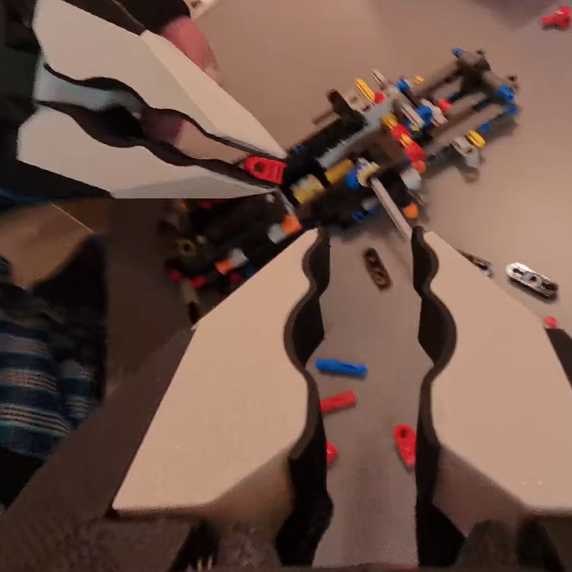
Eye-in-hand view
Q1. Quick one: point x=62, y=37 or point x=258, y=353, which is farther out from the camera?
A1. Point x=62, y=37 is the farther one.

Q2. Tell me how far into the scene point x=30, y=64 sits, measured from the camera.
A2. Its depth is about 211 mm.

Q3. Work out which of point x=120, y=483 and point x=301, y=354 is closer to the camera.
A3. Closer: point x=120, y=483

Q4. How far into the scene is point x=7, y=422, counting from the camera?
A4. It's roughly 234 mm from the lens.

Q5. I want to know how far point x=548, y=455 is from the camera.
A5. 64 mm.

